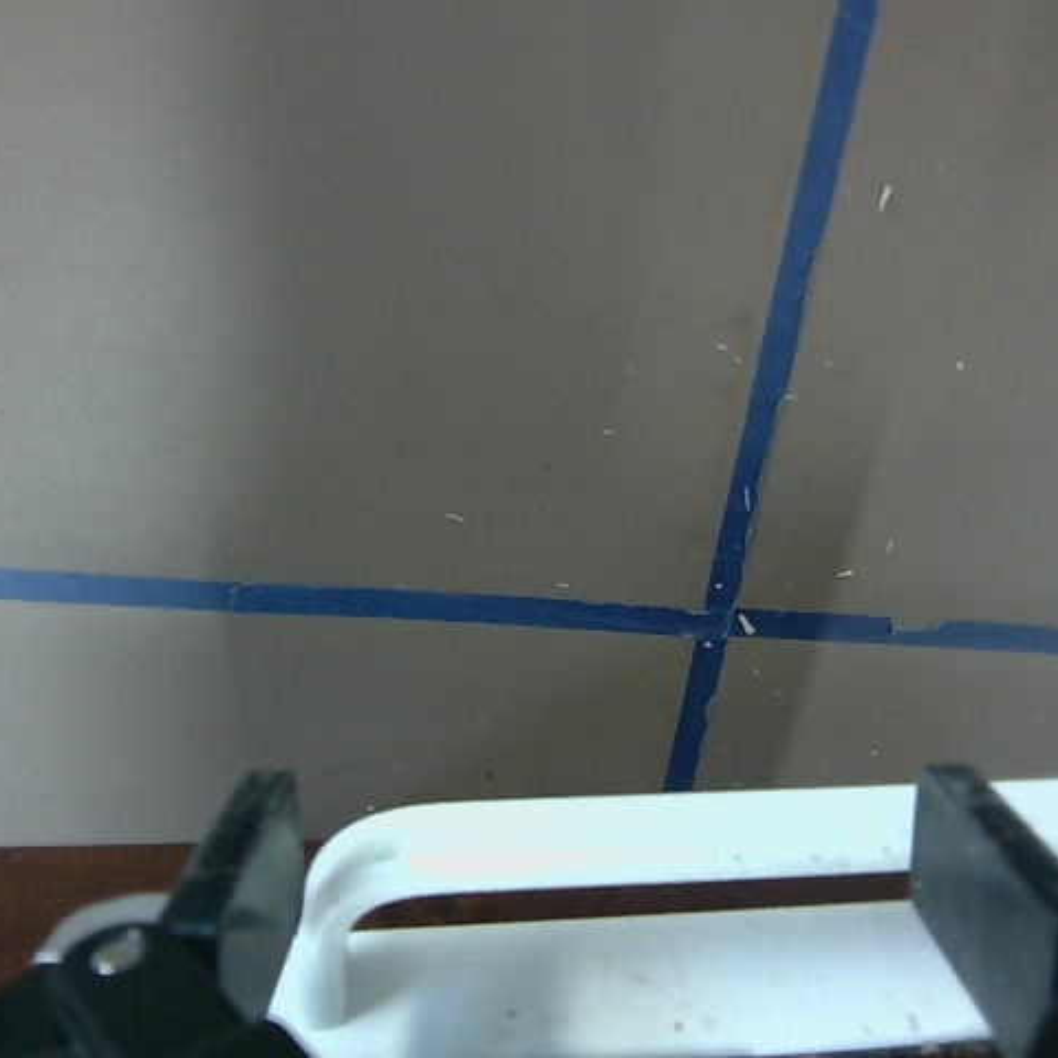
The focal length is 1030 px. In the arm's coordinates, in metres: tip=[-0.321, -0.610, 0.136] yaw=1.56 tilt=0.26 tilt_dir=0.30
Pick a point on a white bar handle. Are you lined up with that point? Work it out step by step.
White bar handle: pixel (693, 825)
Going straight down, the gripper lands at: (544, 456)
Error right in the picture: about 0.014 m
Error up in the picture: about -0.014 m
Picture right, in the arm's axes = (cos(yaw), sin(yaw)) = (cos(1.56), sin(1.56)) = (0.011, 1.000)
Picture up, in the arm's axes = (-sin(yaw), cos(yaw)) = (-1.000, 0.011)
Move = error right * picture right + error up * picture up = 0.014 * (0.011, 1.000) + (-0.014) * (-1.000, 0.011) = (0.014, 0.014) m
New position = tip + move = (-0.321, -0.610) + (0.014, 0.014) = (-0.307, -0.596) m
Distance to move = sqrt(0.014^2 + 0.014^2) = 0.01980 m
Lined up (within 0.02 m)? 0.01980 < 0.02, so yes
